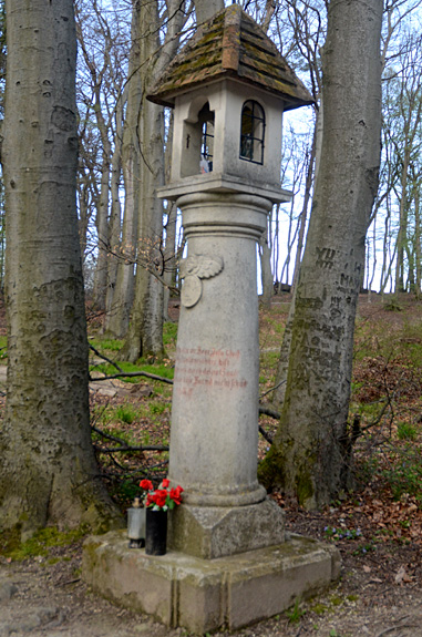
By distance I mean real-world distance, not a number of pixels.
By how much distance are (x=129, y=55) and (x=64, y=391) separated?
15453mm

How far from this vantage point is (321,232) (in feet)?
18.6

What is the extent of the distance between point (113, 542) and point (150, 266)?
252 inches

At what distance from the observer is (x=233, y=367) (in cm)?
391

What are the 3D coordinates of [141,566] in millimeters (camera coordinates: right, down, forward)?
(-412, 1466, 3675)

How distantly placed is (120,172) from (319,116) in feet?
38.8

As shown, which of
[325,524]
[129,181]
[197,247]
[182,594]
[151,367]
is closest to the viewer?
[182,594]

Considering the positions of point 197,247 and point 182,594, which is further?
point 197,247

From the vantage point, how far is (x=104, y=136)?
20.6 metres

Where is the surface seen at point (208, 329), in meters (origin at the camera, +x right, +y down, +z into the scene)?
(-0.01, 0.07, 3.95)

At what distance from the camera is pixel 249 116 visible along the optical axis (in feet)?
14.3

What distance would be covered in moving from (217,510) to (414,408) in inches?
255

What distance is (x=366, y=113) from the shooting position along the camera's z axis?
5.64 meters

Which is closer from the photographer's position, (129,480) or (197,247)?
(197,247)

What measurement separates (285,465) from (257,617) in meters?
2.08

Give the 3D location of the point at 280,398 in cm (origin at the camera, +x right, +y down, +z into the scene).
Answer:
(103, 118, 911)

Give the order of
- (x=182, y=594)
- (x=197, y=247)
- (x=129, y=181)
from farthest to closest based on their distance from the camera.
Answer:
(x=129, y=181), (x=197, y=247), (x=182, y=594)

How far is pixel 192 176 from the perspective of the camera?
160 inches

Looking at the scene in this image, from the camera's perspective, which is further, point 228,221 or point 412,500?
point 412,500

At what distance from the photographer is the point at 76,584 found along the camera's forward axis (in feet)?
13.3

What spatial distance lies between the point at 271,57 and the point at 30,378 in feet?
9.71

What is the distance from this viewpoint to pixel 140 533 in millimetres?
3878

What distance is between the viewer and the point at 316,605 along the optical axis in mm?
3839
